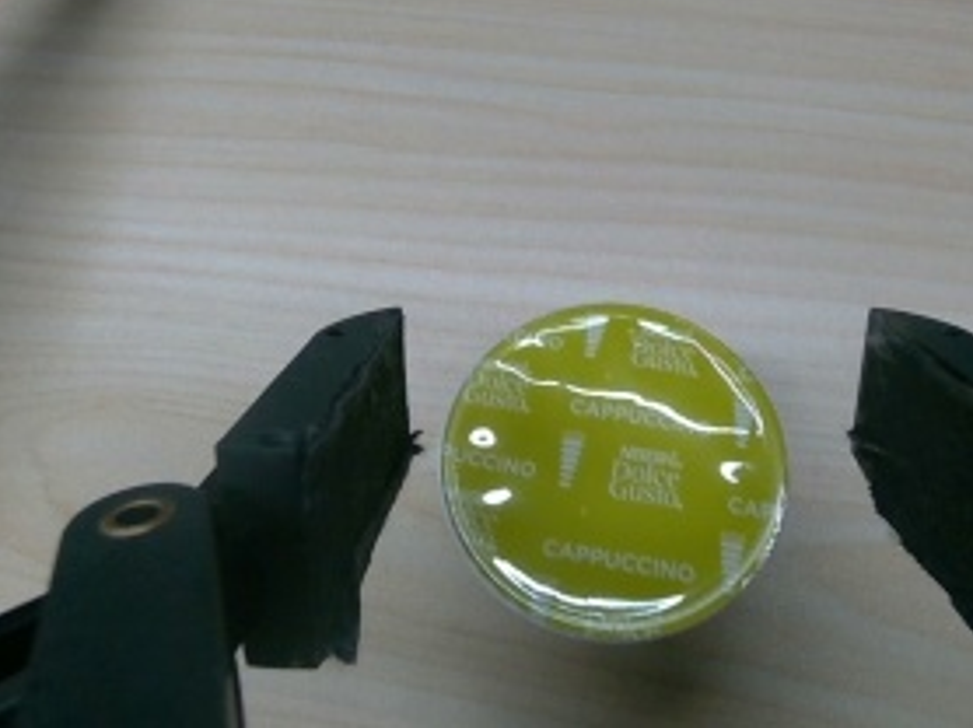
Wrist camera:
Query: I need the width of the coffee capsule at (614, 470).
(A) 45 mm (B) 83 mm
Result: A
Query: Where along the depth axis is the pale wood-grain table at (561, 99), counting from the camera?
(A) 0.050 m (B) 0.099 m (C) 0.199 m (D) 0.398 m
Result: C
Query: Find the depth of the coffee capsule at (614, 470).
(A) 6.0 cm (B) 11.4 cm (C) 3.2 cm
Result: B
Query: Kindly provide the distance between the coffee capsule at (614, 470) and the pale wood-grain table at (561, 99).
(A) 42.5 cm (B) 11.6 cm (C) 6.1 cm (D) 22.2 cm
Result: B
